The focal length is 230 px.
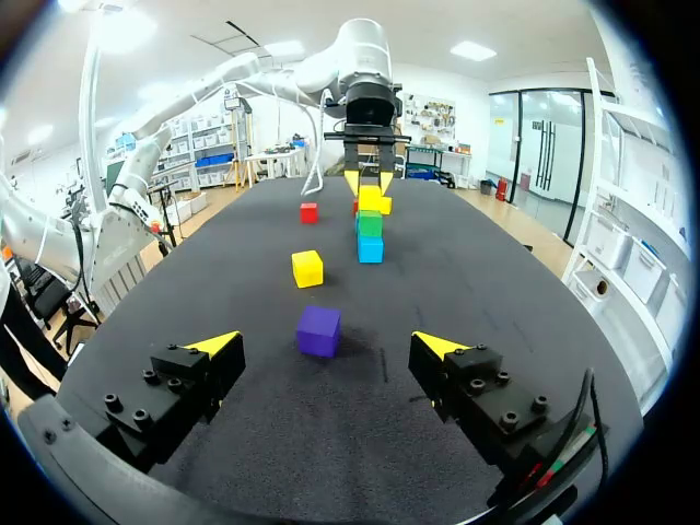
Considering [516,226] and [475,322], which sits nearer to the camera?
[475,322]

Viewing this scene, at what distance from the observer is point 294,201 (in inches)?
22.02

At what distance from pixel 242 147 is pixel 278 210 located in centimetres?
430.5

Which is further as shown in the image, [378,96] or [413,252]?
[413,252]

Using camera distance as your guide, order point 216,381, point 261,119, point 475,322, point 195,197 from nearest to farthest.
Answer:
point 216,381 < point 475,322 < point 195,197 < point 261,119

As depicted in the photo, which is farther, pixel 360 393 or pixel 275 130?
pixel 275 130

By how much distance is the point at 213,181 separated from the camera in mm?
4206

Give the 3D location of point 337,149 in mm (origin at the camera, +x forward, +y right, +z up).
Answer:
(4184, 62, 2046)

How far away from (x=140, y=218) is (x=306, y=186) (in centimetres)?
50.6

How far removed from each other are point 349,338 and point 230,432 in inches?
5.15

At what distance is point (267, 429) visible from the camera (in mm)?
119

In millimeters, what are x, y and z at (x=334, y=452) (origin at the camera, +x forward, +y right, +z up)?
(107, 0, -127)

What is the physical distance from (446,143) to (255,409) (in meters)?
5.229

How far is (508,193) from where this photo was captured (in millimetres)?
3621

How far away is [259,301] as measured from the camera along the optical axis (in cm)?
24.2

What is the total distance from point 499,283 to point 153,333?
43.1cm

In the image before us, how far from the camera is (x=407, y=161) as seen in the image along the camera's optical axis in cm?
422.7

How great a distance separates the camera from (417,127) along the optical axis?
3987 mm

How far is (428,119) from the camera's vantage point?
3.874m

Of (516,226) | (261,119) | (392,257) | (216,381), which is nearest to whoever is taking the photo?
(216,381)

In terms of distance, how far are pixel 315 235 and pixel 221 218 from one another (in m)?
0.250

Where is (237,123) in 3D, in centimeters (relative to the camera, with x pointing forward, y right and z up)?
(362.1, -183.7, 250.6)

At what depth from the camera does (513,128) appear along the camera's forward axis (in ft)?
9.727
